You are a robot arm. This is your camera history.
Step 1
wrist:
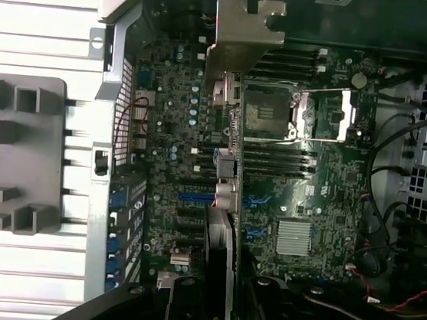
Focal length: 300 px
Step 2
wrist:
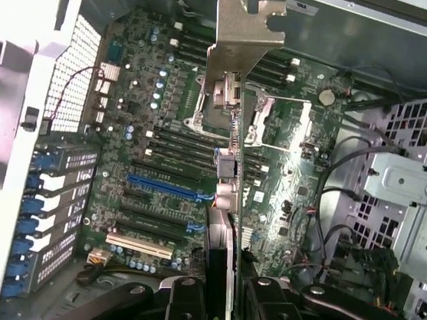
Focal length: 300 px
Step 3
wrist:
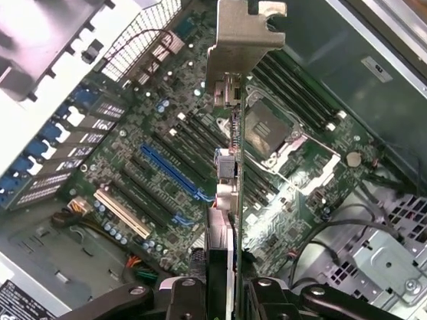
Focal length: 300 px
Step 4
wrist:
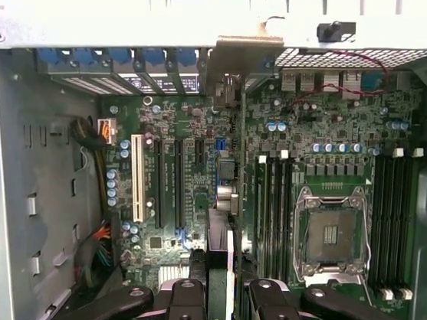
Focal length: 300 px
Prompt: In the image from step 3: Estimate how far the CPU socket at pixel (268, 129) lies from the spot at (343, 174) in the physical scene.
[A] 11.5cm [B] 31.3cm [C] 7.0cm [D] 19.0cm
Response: A

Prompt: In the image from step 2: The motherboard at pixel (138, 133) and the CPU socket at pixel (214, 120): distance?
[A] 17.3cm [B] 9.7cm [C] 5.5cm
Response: B

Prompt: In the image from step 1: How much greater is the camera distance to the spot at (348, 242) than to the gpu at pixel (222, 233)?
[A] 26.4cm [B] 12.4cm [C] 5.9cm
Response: A

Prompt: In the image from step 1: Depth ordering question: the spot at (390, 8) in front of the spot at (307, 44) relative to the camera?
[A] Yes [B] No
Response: A

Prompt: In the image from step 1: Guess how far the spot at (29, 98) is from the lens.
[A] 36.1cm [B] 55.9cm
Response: A

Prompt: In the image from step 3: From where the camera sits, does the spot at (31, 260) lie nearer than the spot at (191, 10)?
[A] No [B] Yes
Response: B

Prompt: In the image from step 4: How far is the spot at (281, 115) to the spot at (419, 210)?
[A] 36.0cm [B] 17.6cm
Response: B

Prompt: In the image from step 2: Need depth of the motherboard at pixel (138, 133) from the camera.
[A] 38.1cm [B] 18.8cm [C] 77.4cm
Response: A

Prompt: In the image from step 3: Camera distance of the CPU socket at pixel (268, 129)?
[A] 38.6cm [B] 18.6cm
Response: A

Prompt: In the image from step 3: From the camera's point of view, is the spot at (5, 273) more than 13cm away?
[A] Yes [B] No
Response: A

